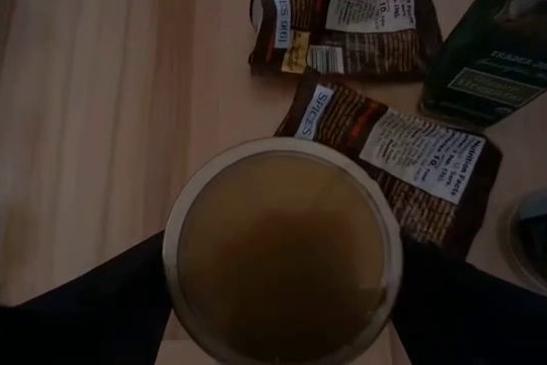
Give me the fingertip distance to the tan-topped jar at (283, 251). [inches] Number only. 1.0
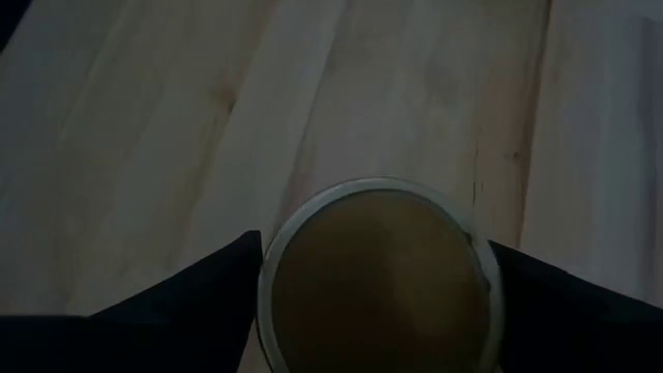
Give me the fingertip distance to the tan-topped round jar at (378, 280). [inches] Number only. 1.1
